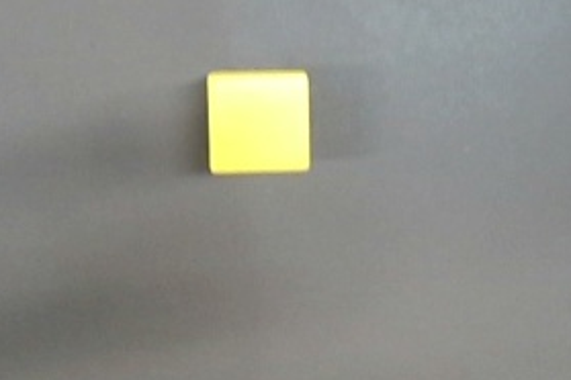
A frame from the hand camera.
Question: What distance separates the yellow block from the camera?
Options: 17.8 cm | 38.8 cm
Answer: 38.8 cm

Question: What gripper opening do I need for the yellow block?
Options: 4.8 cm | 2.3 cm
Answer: 4.8 cm

